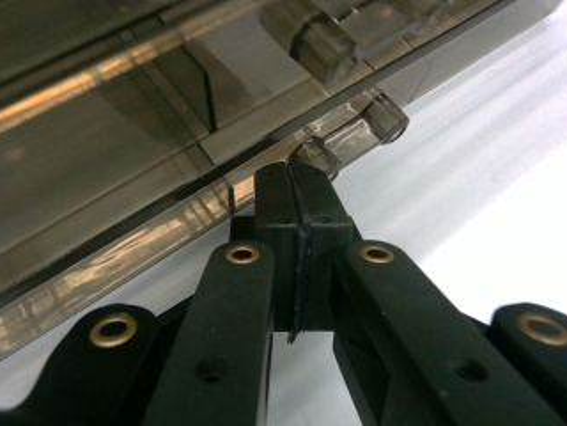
Which has the lower depth value, the surface at x=505, y=338 or the surface at x=465, y=125? Answer: When the surface at x=505, y=338 and the surface at x=465, y=125 are compared by distance to the camera, the closer is the surface at x=505, y=338.
what is distance of the surface at x=287, y=176 to the camera
No need to be exact. Answer: The surface at x=287, y=176 sits 95 mm from the camera.
What's the distance to the surface at x=525, y=240 from the camera position? No need to be exact. Answer: From where the picture was taken, the surface at x=525, y=240 is about 123 mm away.
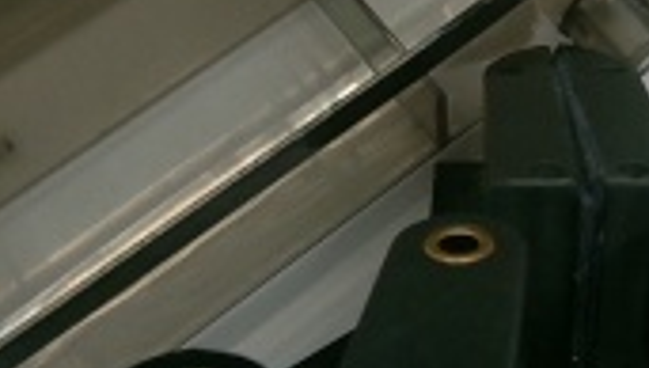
Which has the lower depth value, the surface at x=529, y=180 or the surface at x=24, y=214? Answer: When the surface at x=529, y=180 and the surface at x=24, y=214 are compared by distance to the camera, the closer is the surface at x=529, y=180.
what is distance of the surface at x=96, y=184 to the camera
No need to be exact. Answer: The surface at x=96, y=184 sits 121 mm from the camera.
What's the distance to the surface at x=70, y=62 from the camera position? No need to be exact. Answer: From where the picture was taken, the surface at x=70, y=62 is about 125 mm away.
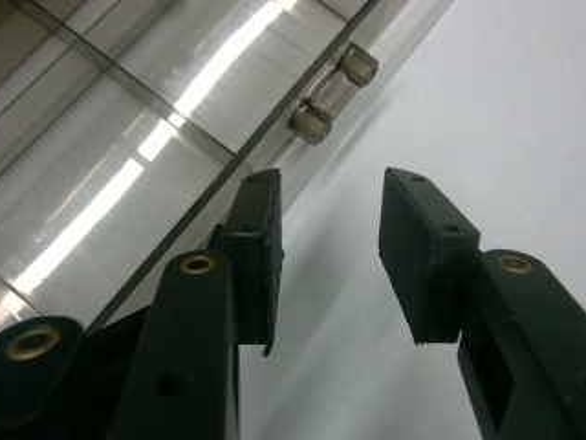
what is distance of the surface at x=145, y=211 to the camera
No need to be exact. Answer: The surface at x=145, y=211 sits 132 mm from the camera.
What's the distance to the surface at x=50, y=142 from the camera position? No need to be exact. Answer: From where the picture was taken, the surface at x=50, y=142 is about 137 mm away.
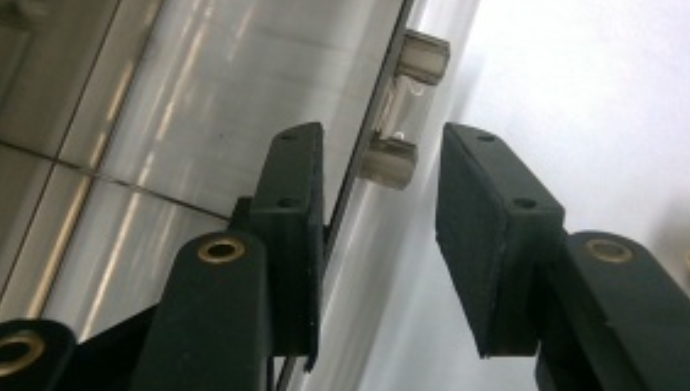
what is distance of the surface at x=338, y=96 to the camera
No need to be exact. Answer: The surface at x=338, y=96 sits 139 mm from the camera.
What's the distance to the surface at x=45, y=233 from the camera position? No need to be exact. Answer: From where the picture was taken, the surface at x=45, y=233 is about 139 mm away.
